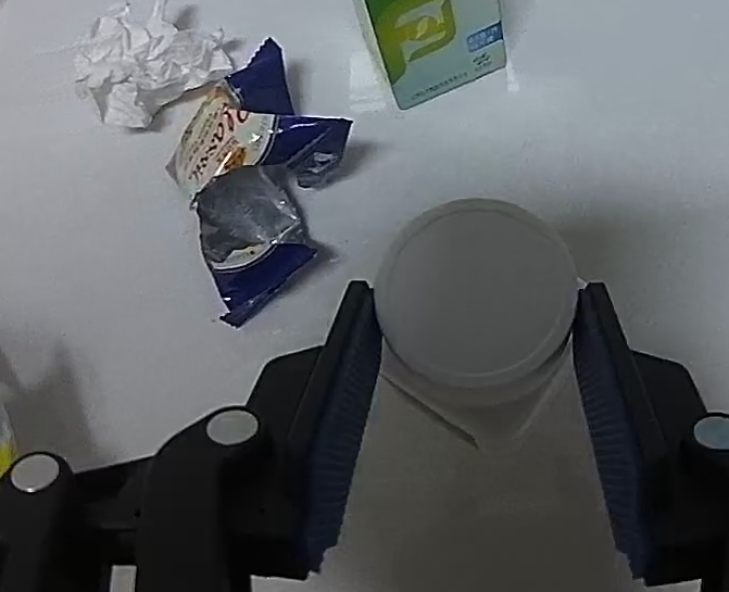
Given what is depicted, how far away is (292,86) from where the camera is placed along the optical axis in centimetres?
27.8

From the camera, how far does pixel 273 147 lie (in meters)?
0.21

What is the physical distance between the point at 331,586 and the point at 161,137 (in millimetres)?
197

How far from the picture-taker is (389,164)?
0.825 ft

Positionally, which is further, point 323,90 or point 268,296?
point 323,90

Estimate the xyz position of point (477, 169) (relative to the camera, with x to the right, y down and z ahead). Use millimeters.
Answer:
(42, -46, 242)

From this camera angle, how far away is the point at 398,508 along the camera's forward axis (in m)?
0.20

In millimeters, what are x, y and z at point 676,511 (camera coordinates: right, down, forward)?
(34, 26, 68)

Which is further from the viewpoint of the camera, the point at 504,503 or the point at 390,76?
the point at 390,76

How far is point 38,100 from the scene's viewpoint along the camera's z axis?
0.32 metres

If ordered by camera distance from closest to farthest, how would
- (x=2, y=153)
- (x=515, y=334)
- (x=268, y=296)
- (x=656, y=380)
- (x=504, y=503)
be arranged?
(x=656, y=380)
(x=515, y=334)
(x=504, y=503)
(x=268, y=296)
(x=2, y=153)

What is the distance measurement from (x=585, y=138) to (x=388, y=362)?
0.15 metres

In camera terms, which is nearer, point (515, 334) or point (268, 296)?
point (515, 334)

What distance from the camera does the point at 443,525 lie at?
19.8 cm

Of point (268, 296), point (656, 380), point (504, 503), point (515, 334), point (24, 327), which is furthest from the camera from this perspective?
point (24, 327)

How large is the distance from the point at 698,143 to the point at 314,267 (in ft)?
0.49

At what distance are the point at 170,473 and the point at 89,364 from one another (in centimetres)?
19.2

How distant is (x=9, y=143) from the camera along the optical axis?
0.31 meters

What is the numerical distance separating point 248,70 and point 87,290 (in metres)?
0.11

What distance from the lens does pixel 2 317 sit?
266mm

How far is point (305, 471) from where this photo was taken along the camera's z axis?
0.263 feet

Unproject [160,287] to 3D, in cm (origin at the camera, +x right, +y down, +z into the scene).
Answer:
(-7.9, -0.1, 25.4)

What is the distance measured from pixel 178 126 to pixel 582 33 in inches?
7.16
